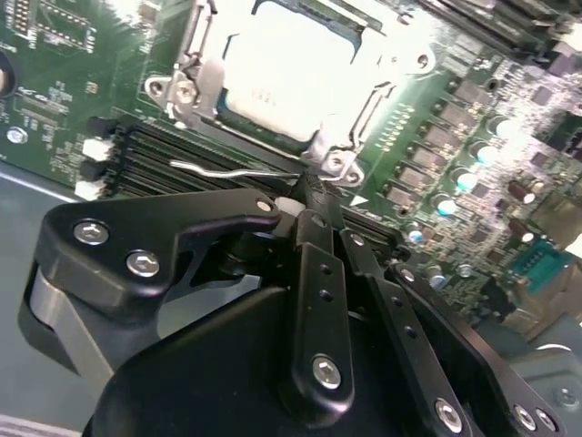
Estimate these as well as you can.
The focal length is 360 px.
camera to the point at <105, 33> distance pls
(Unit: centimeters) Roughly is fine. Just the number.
14
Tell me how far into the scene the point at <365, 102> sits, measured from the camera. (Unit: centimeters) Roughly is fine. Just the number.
15
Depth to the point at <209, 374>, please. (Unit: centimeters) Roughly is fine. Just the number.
6
